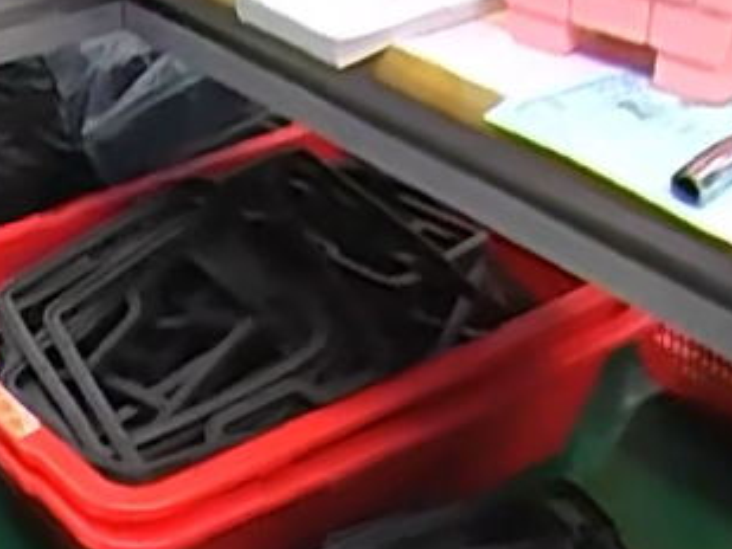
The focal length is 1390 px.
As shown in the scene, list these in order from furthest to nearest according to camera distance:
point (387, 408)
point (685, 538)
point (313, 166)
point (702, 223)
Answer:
point (685, 538) > point (313, 166) > point (387, 408) > point (702, 223)

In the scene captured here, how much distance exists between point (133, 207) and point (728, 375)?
1.328 ft

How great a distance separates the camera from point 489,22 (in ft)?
1.747

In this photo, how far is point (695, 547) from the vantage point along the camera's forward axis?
1.005m

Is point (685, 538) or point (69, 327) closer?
point (69, 327)

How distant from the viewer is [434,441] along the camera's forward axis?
0.772 m

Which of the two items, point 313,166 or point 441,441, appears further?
point 313,166

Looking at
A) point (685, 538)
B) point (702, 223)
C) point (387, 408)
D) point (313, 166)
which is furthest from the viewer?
point (685, 538)

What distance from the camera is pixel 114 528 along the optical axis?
0.650m

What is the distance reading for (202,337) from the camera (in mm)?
766

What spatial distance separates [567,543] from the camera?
0.714 metres

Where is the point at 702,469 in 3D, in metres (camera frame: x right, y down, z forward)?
(0.227, 0.135, 0.987)

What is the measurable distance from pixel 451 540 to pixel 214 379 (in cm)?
15.0

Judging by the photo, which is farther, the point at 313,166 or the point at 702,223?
the point at 313,166

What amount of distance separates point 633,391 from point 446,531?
0.350 m

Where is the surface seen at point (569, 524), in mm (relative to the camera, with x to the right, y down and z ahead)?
(103, 128, 727)

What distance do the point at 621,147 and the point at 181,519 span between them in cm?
30.5

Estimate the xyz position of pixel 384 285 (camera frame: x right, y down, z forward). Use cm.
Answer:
(0.9, 0.6, 76.6)

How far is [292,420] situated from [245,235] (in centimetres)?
12.8

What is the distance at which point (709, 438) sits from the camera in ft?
3.209

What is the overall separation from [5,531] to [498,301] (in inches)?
14.08

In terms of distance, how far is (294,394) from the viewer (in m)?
0.725

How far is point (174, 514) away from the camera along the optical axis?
25.74 inches
